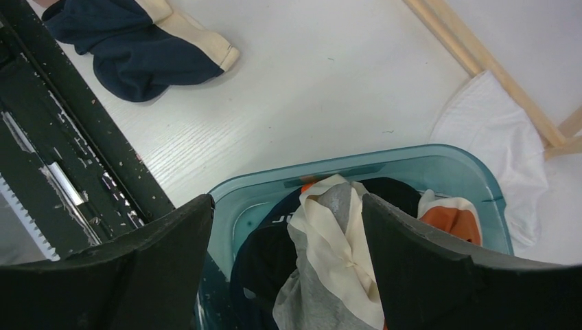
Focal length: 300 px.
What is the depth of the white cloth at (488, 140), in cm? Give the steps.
Physical size ≈ 16.7 cm
Endpoints: (453, 97), (537, 202)
Size in pixels = √((537 − 453)² + (202 − 97)²) = 134 px
Distance = focal length × physical size ÷ size in pixels = 300 × 16.7 ÷ 134 = 37.4 cm
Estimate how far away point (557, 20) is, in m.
0.461
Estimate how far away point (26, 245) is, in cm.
39.5
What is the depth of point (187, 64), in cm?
39.9
